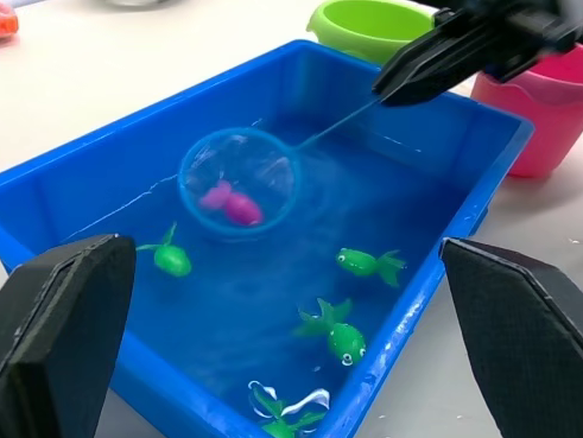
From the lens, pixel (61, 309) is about 6.3 centimetres away.
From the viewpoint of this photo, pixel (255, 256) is 29.5 centimetres away.
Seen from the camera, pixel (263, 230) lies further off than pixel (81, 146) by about 5.1 centimetres.
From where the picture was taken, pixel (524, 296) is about 7.4 centimetres away.
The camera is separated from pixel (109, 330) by 8.1 centimetres.
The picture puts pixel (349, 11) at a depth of 45.1 centimetres.
